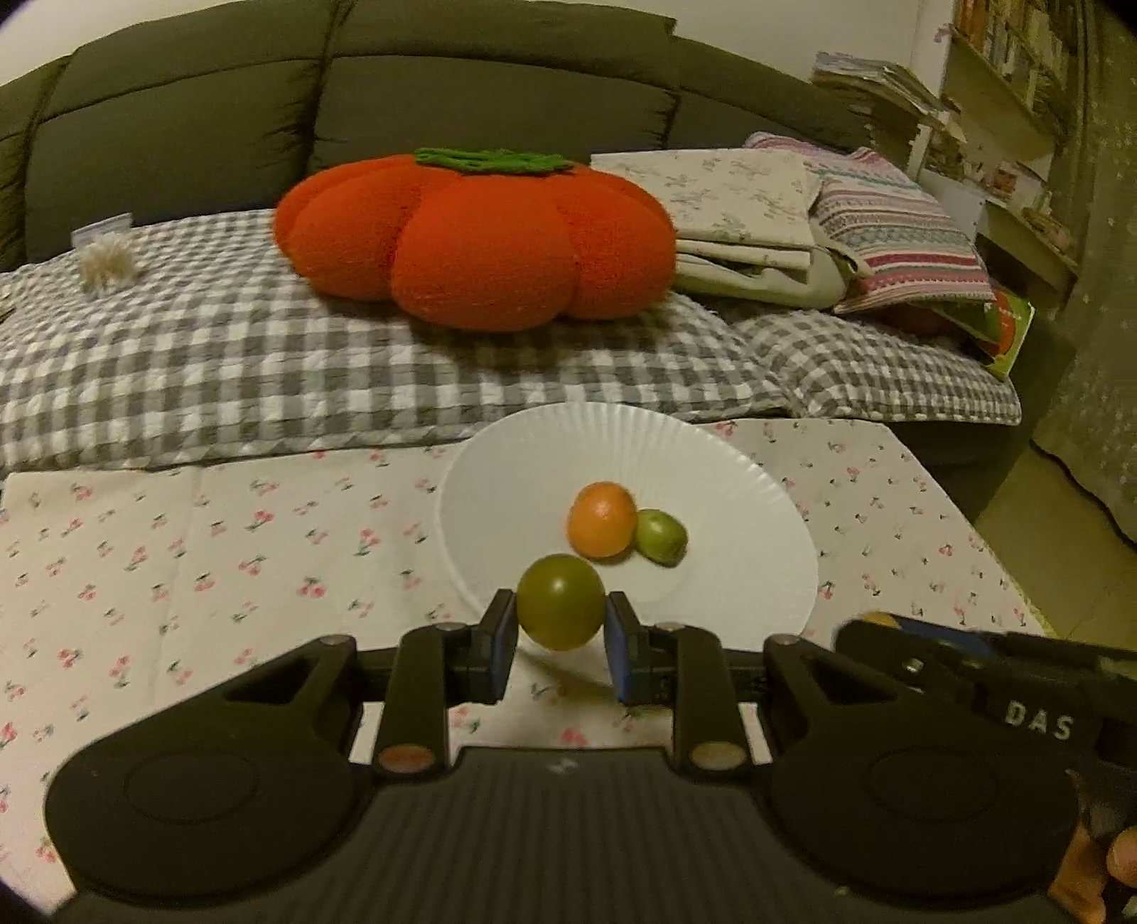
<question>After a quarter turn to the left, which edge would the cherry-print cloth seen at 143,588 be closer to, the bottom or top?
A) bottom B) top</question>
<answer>A</answer>
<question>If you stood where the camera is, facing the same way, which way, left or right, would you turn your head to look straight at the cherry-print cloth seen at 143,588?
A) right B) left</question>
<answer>B</answer>
